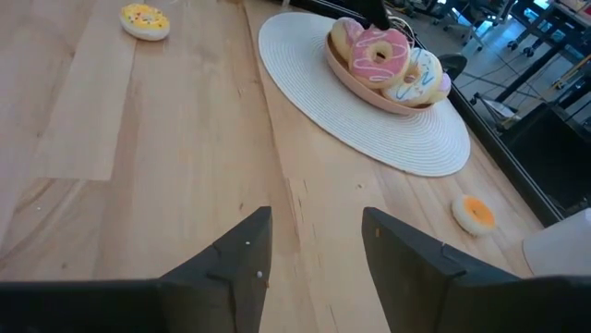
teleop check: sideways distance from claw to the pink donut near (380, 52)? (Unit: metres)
Right by 0.11 metres.
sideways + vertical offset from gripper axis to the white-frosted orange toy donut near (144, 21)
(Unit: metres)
Left by 0.17 metres, then up by 0.09 metres.
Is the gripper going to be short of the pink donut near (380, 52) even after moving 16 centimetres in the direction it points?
Yes.
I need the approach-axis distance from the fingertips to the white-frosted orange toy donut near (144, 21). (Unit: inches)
10 inches.
